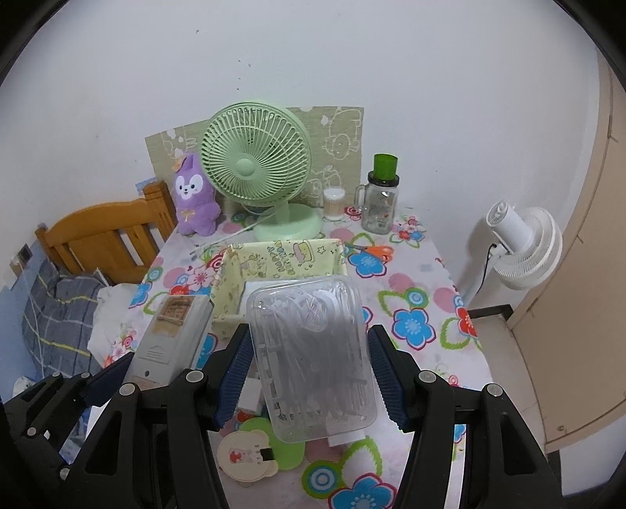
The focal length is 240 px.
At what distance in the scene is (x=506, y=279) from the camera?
56.7cm

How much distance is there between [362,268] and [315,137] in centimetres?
34.3

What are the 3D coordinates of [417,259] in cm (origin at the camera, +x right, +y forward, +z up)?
(23.4, 49.7, 2.0)

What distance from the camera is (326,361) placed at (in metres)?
0.114

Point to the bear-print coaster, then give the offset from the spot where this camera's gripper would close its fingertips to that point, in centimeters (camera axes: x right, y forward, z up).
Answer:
(247, 456), offset (-8.2, 9.7, -20.0)

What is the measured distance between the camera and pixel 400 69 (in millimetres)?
398

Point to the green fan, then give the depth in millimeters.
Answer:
(256, 165), 368 millimeters

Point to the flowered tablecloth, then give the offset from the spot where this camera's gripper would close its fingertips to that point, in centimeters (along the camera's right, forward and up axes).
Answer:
(415,325), offset (17.7, 24.8, -6.1)

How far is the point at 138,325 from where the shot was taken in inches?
15.43

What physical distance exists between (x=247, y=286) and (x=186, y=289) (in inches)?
5.71

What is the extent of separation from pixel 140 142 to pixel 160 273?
39.1cm

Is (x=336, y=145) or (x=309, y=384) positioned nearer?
(x=309, y=384)

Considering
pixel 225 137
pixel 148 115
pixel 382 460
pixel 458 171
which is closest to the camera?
pixel 382 460

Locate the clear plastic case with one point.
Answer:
(311, 352)

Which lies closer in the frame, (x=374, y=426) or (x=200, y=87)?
(x=374, y=426)

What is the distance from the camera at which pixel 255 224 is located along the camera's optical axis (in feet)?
1.917

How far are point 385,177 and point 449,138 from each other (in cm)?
28.0

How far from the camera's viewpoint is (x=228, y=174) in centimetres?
38.9

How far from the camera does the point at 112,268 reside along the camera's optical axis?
2.539ft

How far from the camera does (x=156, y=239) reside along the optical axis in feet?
2.365

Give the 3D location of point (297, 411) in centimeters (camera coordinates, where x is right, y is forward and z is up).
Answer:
(-0.7, 10.9, -7.4)
